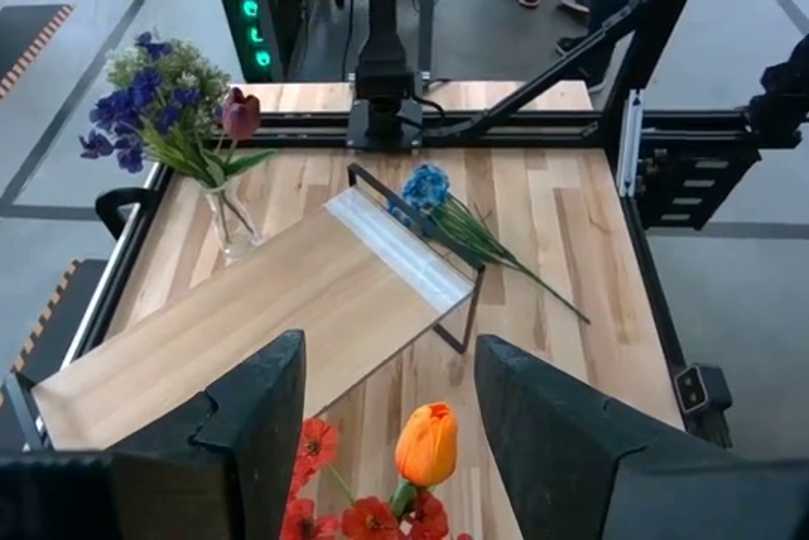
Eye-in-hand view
Work out whether, in its camera frame, the gripper shifts up or down to point straight at the dark red bloom at pixel (241,107). -> up
how much do we shift the wrist sideways to center the fingers on the orange bloom at pixel (426,456)
(in inches) Digits only. Positive means right. -> 1.1
How far forward of the tool tip is the orange bloom at pixel (426,456), along the tool axis in inches? Digits only. -> 4.3
tcp to the dark red bloom at pixel (241,107) along the approach axis, how far
(in inches) Digits only. -> 14.3
